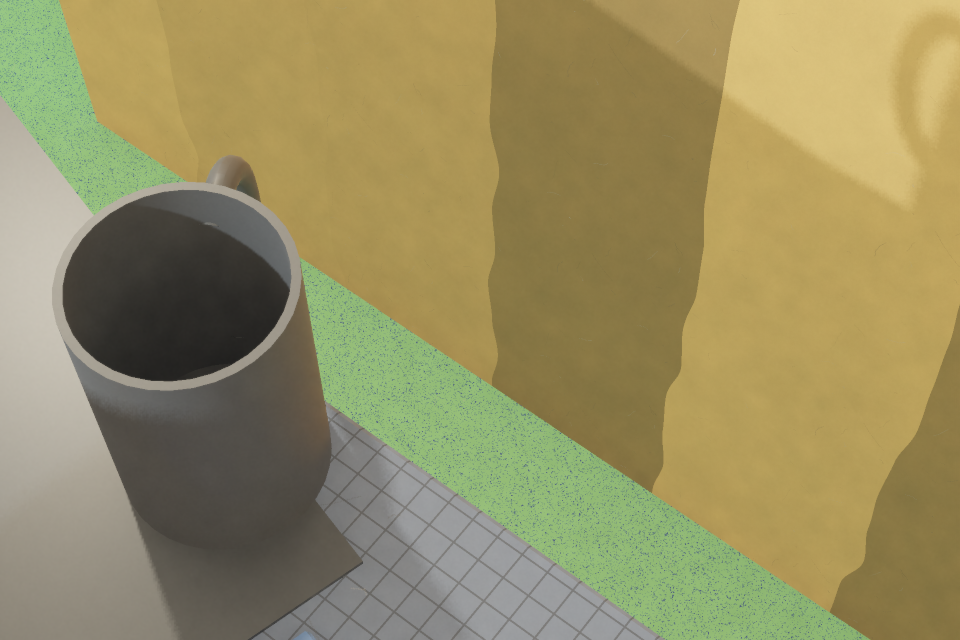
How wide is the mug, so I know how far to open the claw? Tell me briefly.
Around 2.8 inches across.
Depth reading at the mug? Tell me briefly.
That's 23.3 inches.
